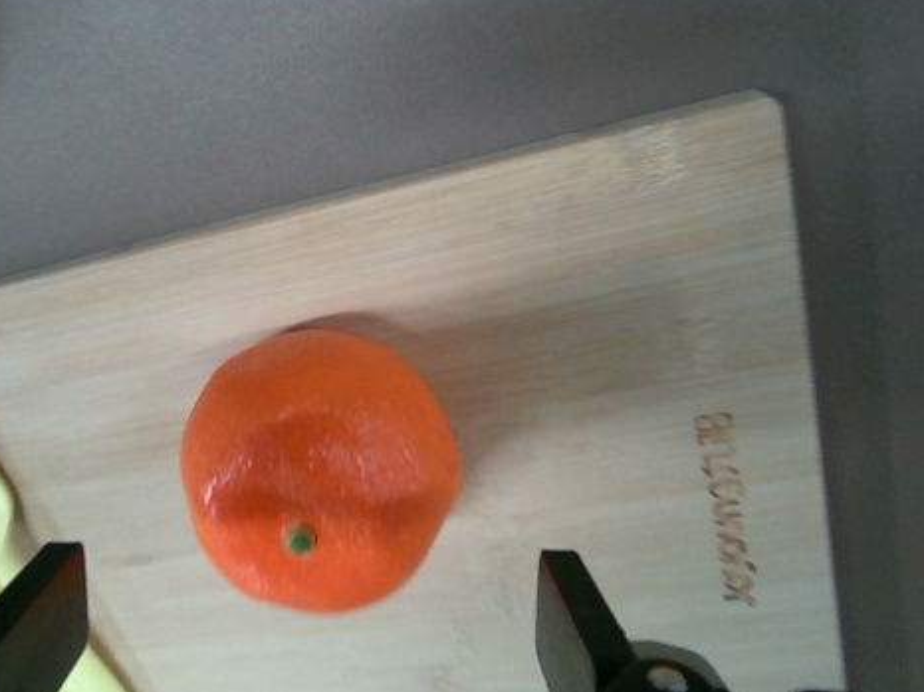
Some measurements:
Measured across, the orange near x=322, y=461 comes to 70 mm.
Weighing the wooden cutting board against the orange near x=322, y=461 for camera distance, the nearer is the orange.
